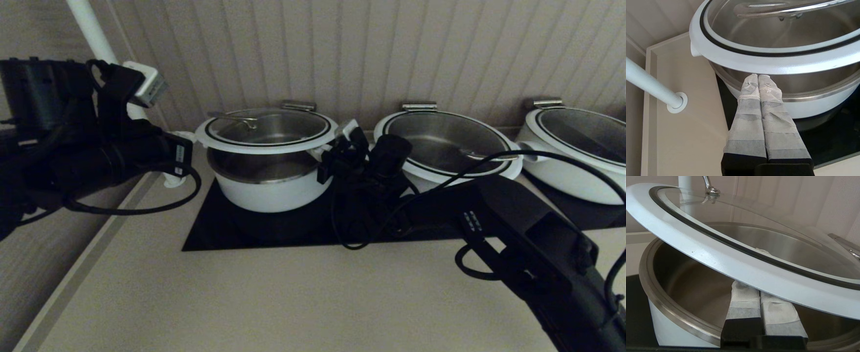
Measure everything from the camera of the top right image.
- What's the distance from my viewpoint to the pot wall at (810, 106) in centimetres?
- approx. 26.5 cm
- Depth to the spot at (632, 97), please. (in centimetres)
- approx. 42.0 cm
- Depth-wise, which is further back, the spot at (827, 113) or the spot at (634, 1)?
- the spot at (634, 1)
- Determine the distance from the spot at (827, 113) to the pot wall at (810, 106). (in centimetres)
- approx. 8.9 cm
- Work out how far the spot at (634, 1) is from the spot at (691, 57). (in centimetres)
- approx. 19.0 cm
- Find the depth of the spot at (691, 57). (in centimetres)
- approx. 48.4 cm
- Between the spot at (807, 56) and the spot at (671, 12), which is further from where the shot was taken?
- the spot at (671, 12)
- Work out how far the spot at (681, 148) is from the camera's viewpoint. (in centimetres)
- approx. 35.9 cm
